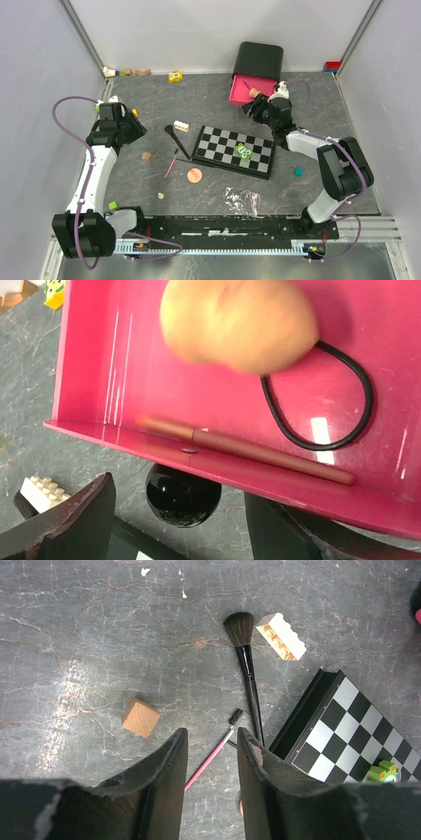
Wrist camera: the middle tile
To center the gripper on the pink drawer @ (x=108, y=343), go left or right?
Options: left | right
left

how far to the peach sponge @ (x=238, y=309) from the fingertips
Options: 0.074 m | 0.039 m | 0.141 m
0.074 m

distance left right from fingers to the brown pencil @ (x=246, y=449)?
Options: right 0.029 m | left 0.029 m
right 0.029 m

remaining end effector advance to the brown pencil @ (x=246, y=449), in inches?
0.5 in

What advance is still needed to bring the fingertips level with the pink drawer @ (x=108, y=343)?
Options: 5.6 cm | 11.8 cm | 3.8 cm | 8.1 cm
8.1 cm

